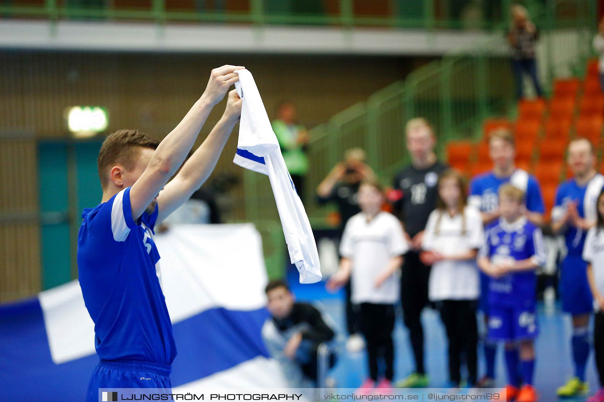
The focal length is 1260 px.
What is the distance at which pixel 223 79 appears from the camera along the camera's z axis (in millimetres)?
4340

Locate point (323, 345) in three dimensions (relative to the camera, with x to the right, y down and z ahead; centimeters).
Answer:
(15, 102, 883)

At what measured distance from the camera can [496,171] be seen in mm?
10586

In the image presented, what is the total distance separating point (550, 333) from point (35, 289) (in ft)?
37.5

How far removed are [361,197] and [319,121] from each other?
53.3 feet

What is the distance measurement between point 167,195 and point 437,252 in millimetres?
5607

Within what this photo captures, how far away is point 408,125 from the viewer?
11.3 m

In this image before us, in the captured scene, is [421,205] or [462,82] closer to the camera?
[421,205]

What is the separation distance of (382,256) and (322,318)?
1320 millimetres

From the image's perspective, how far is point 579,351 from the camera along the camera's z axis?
9687mm

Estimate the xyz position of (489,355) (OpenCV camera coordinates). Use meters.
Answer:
(1.50, 1.24, 10.09)

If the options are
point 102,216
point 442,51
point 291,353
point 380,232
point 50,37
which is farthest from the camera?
point 442,51

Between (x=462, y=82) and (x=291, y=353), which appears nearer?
(x=291, y=353)

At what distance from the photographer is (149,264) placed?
175 inches

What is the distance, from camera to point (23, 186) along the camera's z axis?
75.6 ft

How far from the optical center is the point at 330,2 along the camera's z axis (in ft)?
82.8

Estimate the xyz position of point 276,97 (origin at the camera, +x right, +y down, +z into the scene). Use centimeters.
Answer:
(-53, -216, 2638)

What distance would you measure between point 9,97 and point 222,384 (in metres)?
15.1

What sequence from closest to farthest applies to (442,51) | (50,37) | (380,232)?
1. (380,232)
2. (50,37)
3. (442,51)

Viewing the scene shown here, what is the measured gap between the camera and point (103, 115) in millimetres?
23720

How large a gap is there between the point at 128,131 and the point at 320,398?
500 centimetres

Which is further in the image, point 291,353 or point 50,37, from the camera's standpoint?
point 50,37

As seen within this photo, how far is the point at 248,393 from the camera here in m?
8.20
